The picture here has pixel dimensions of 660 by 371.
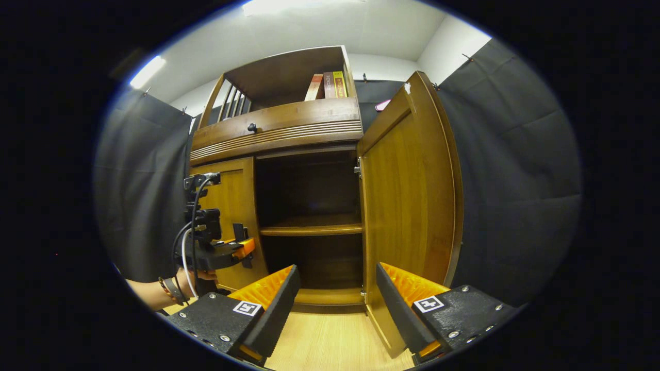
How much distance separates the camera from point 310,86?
0.587m

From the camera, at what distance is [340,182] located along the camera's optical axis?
0.791 meters

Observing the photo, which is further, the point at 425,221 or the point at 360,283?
the point at 360,283

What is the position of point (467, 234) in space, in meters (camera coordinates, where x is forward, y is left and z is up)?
(0.733, -0.851, -0.318)

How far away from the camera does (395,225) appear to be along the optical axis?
0.208m

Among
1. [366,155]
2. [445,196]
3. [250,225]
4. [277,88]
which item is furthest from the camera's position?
[277,88]

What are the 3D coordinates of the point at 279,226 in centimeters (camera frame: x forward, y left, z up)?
(47.6, 16.0, -12.9)

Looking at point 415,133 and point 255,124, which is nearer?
point 415,133

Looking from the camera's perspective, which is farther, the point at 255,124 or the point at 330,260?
the point at 330,260

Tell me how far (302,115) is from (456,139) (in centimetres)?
102.5

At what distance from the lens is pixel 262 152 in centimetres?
42.2

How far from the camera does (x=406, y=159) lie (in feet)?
0.546

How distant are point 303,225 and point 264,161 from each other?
254 mm

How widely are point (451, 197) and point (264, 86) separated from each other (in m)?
1.061

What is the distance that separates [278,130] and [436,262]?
466 mm

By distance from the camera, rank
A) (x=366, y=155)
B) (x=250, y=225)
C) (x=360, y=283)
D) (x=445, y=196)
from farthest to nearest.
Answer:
(x=360, y=283)
(x=250, y=225)
(x=366, y=155)
(x=445, y=196)

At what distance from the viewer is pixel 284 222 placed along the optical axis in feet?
1.764

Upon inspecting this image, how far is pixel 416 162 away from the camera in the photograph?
14.6 cm

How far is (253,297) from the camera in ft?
0.262

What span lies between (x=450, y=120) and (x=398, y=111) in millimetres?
1140

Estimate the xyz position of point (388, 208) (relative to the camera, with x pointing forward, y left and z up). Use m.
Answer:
(0.237, -0.085, -0.032)

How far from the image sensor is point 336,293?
0.491 meters

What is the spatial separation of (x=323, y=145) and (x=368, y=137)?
151mm
